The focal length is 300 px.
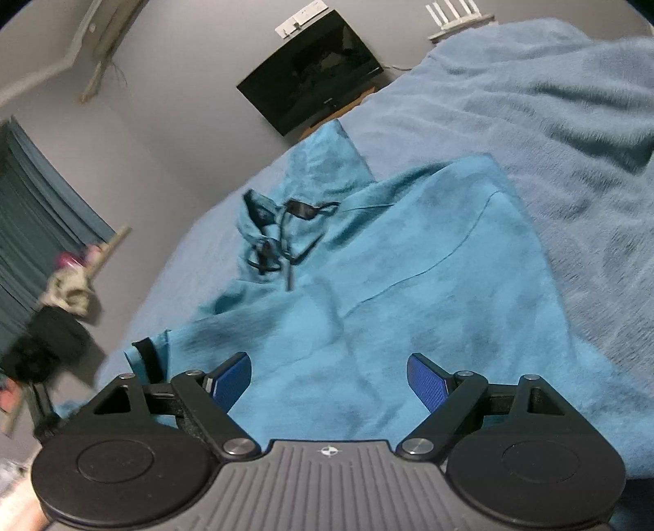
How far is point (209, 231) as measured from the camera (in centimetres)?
99.8

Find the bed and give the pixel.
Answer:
[572, 122]

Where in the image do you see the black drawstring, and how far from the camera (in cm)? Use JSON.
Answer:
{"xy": [283, 233], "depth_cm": 46.4}

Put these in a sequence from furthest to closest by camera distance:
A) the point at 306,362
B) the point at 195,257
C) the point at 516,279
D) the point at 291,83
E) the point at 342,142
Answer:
the point at 291,83, the point at 195,257, the point at 342,142, the point at 306,362, the point at 516,279

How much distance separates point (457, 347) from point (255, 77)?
2.141m

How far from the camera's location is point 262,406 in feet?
0.921

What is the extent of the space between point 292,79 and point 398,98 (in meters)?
1.407

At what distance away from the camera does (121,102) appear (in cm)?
200.6

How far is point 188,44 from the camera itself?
1.615 metres

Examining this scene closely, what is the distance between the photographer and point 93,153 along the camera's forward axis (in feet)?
6.279

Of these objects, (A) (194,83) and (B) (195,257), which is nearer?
(B) (195,257)

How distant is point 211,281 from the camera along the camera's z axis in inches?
24.81

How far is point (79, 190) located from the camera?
5.905 ft

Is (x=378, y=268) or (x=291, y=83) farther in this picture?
(x=291, y=83)

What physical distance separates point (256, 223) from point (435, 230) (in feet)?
1.145

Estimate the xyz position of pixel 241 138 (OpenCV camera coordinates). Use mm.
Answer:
(-731, -1223, 2215)

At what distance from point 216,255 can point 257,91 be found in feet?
5.305

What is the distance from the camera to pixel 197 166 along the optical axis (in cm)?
246.9

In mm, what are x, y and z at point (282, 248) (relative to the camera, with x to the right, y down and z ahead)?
(-74, -60, 457)
